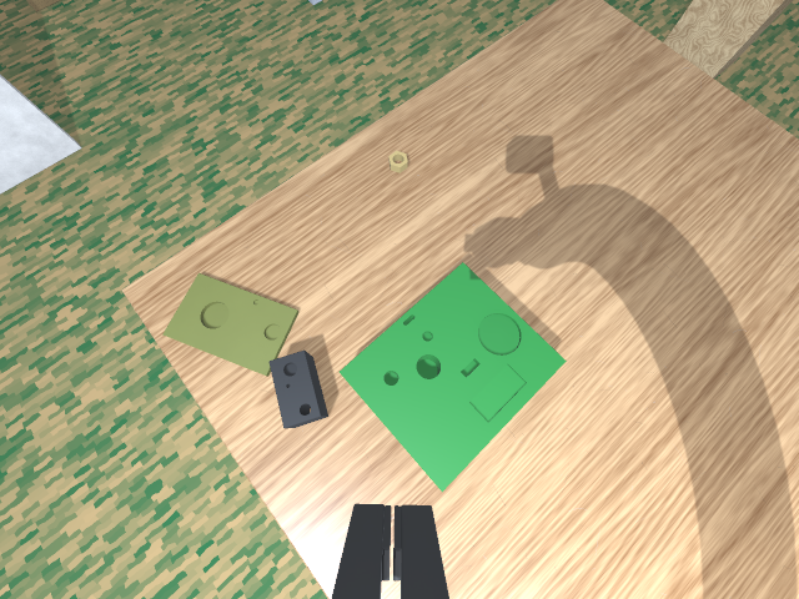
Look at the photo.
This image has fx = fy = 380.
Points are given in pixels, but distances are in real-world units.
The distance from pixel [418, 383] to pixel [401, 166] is 12.5 in.
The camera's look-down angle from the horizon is 72°.
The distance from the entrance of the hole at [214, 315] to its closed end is 0.3 in.
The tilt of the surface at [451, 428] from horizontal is 0°.
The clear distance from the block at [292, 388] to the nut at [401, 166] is 11.6 in.
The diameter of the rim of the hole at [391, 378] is 0.6 in.
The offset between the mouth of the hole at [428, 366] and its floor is 1.3 in.
